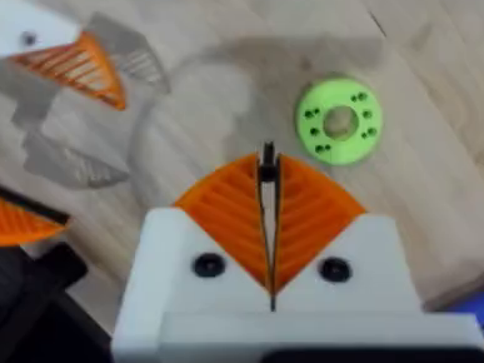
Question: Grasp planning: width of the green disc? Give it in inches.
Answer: I'd say 3 inches.

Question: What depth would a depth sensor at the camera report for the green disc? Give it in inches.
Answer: Close to 19 inches.

